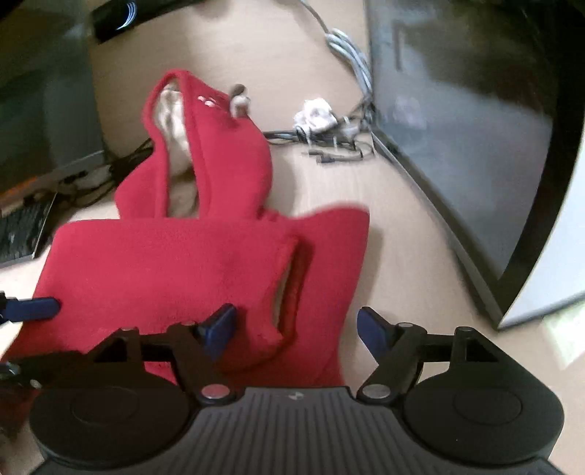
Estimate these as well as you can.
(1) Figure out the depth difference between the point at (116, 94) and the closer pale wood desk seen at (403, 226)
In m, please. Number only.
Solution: 0.15
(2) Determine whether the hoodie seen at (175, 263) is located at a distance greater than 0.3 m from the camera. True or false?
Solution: false
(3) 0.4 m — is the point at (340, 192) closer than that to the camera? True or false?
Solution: true
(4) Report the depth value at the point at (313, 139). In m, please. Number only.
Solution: 0.36
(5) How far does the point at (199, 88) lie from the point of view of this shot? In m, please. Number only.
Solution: 0.26
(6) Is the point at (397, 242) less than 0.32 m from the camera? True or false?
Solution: true
